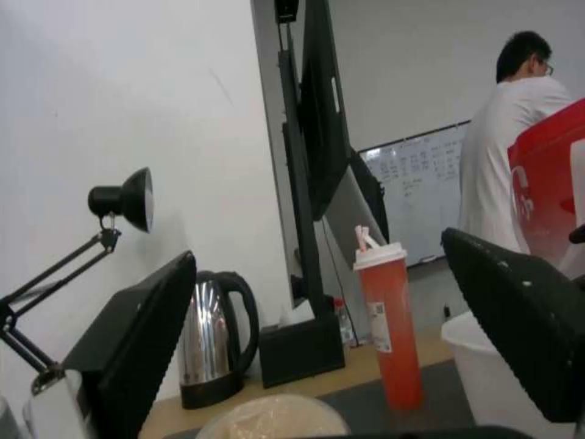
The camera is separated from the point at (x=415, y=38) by 2.863 metres.
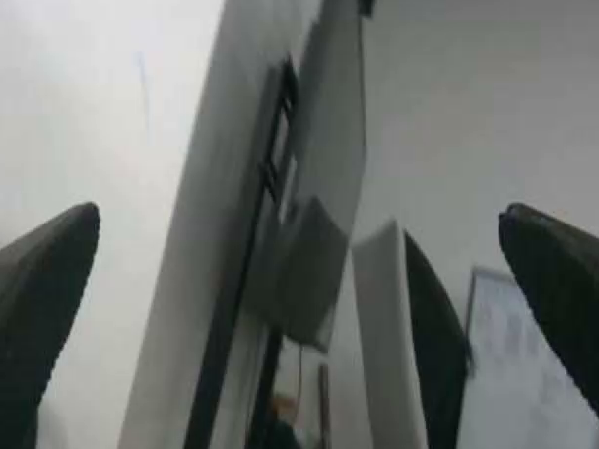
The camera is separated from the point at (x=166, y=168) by 0.825 metres.
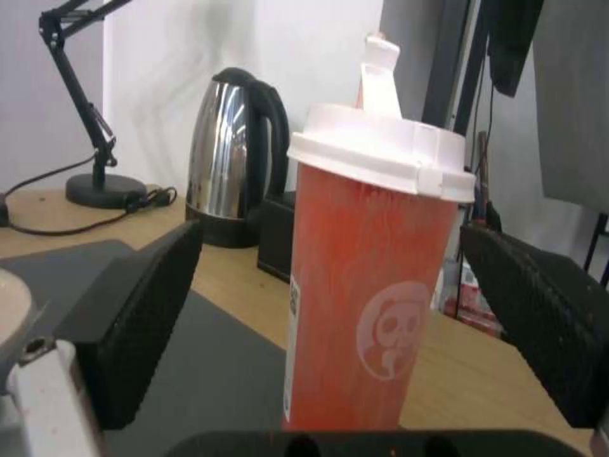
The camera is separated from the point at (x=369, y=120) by 0.117 metres.
